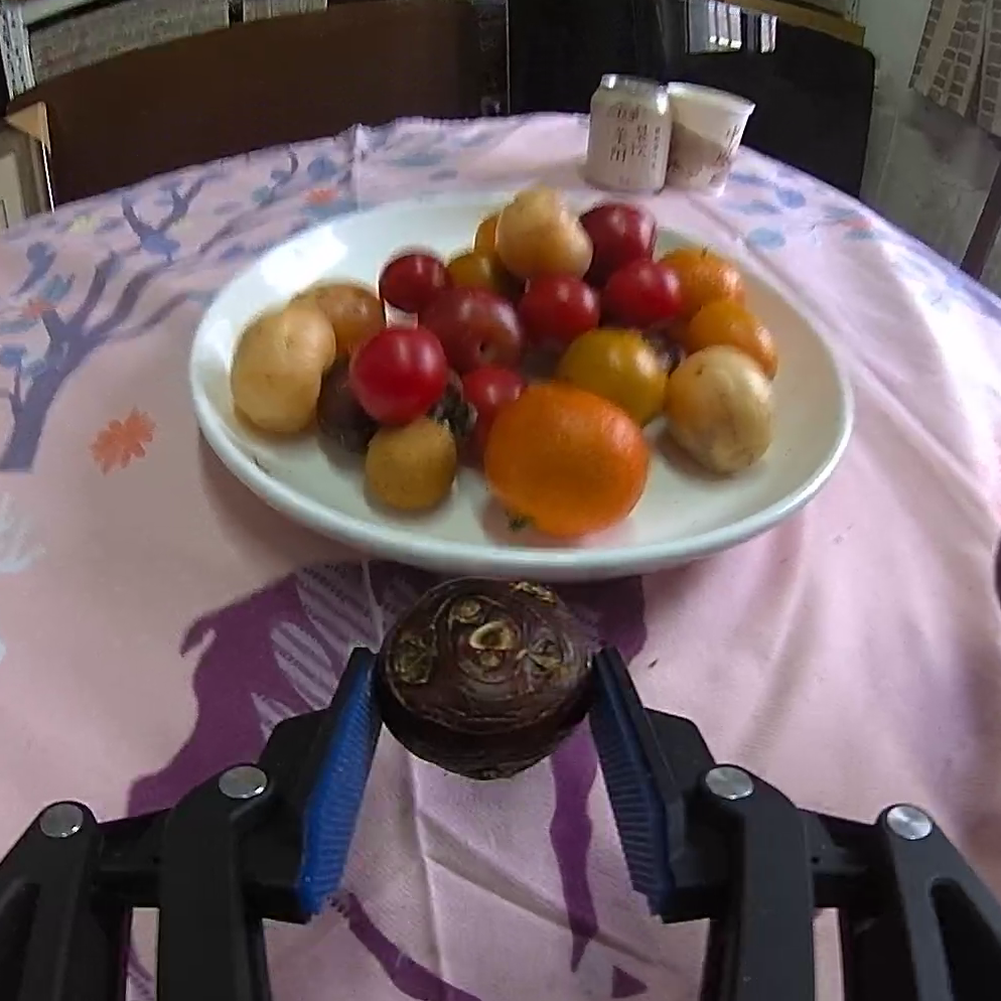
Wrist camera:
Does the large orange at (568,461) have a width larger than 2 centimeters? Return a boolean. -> true
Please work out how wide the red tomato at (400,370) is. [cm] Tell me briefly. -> That'd be about 2.8 centimeters.
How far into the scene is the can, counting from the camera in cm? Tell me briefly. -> 38.7 centimeters from the camera.
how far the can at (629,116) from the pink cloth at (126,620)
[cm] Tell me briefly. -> About 45.4 centimeters, straight-line.
